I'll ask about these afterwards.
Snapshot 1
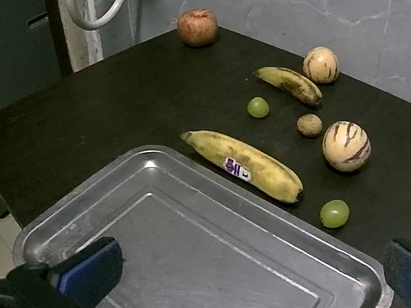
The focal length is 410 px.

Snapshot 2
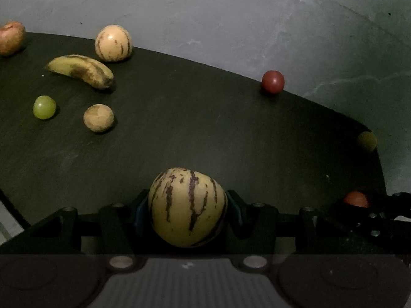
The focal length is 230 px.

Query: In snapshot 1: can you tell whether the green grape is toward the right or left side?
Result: right
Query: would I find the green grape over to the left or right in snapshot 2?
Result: left
